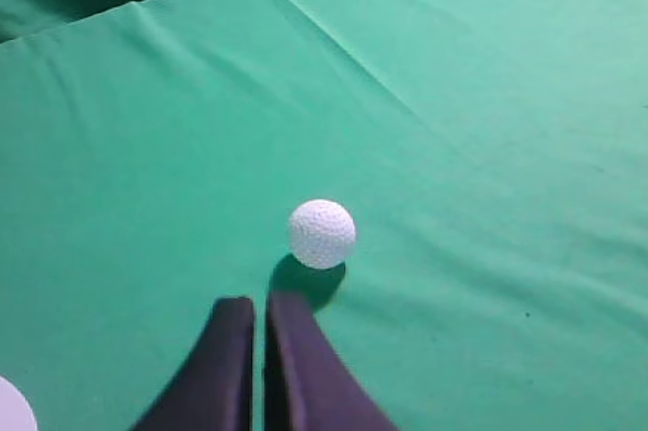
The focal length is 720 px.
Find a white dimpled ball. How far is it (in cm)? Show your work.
Pixel: (324, 232)
Edges: (322, 200), (322, 269)
Size in the image = 269 − 200 = 69 px
Actual size ≈ 4.0 cm
Distance from the camera = focal length × actual size ÷ size in the image = 720 × 4.0 ÷ 69 = 41.7 cm
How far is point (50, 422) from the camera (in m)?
0.375
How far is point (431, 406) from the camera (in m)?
0.358
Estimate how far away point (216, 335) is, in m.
0.101
